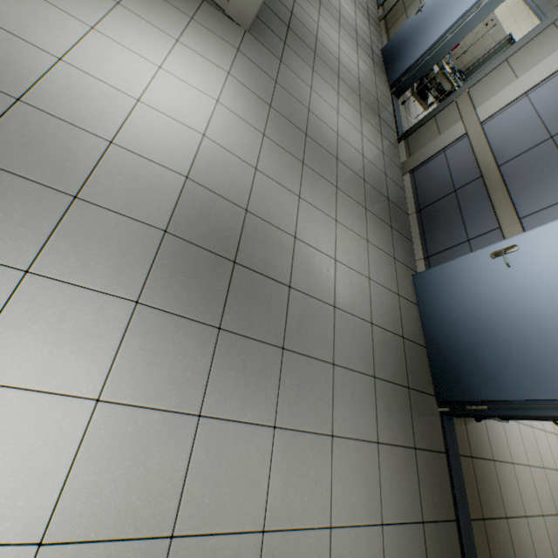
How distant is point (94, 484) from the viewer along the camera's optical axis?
1.19m

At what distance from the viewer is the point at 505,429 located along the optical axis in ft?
11.6

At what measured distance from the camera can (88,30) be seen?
83.4 inches

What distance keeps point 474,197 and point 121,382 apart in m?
4.04

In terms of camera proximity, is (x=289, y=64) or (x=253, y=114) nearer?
(x=253, y=114)

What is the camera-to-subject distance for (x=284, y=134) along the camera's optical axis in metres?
2.96

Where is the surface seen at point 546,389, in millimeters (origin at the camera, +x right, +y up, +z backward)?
(2099, -866, -2191)

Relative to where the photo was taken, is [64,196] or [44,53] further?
[44,53]

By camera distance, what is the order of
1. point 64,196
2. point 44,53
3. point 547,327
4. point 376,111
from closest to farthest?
point 64,196 < point 44,53 < point 547,327 < point 376,111

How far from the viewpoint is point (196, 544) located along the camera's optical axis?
51.9 inches

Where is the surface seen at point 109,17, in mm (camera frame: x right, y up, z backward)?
(-1384, 2139, -2277)

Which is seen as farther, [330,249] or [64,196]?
[330,249]

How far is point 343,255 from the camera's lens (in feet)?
9.23

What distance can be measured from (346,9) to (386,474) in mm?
8380

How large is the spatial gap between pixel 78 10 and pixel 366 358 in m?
3.63

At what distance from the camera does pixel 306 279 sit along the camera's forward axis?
238 cm

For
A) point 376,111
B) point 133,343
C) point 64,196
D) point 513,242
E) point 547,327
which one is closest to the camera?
point 133,343

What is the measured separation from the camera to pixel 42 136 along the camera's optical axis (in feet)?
5.38

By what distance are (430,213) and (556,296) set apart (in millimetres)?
1890

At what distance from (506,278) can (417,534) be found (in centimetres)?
229

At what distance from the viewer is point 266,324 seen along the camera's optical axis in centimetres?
198

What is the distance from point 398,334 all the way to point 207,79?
3.09 metres

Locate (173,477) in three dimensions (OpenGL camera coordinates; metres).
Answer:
(-0.51, -0.97, -1.36)
